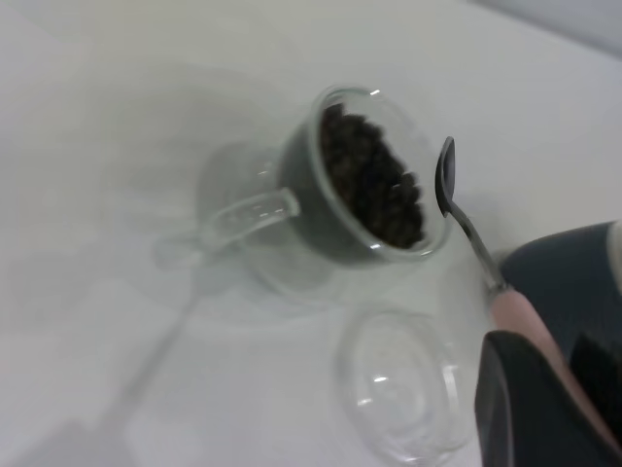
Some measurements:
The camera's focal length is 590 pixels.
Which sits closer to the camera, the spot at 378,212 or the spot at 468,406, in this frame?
The spot at 378,212
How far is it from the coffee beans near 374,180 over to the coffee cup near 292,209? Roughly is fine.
5cm
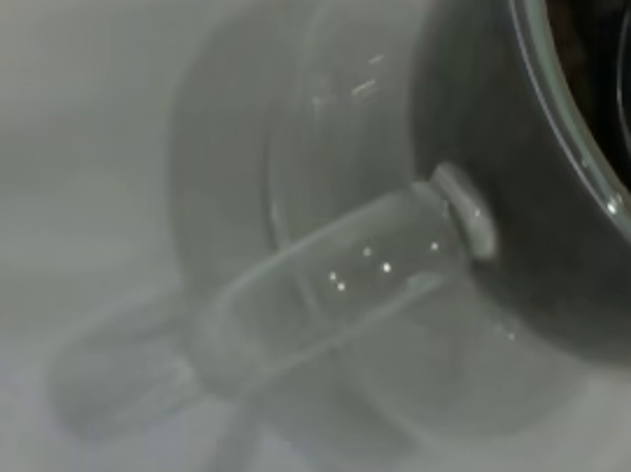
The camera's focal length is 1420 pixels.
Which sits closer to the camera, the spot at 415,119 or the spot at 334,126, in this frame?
The spot at 415,119
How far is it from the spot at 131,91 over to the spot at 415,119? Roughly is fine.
5cm
